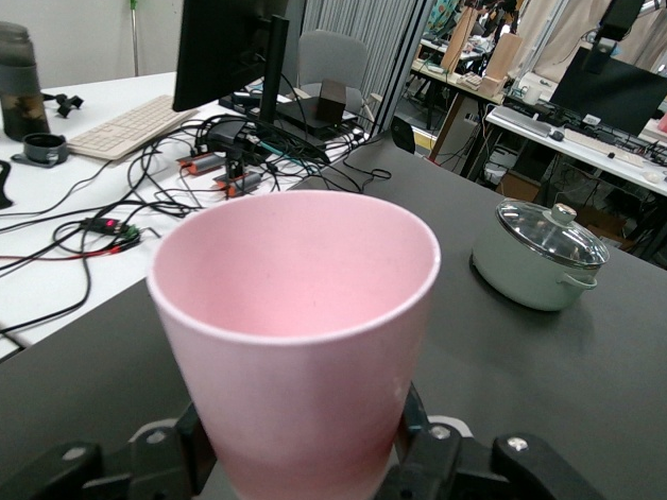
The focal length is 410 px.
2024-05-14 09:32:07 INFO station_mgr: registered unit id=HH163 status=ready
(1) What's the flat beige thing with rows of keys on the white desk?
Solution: It's a computer keyboard.
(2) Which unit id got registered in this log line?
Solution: The registered unit id is HH163.
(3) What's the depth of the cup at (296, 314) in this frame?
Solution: Depth: 15.1 cm.
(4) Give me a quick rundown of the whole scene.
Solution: A gripper is holding a pink cup over a dark grey table, with a lidded pot off to the right. On the left is a white desk with a keyboard, a monitor and a lot of tangled black cables. More desks and another monitor are in the background.
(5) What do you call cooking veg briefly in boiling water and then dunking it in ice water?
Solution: Blanching.
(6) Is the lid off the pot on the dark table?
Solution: No, the lid is on.
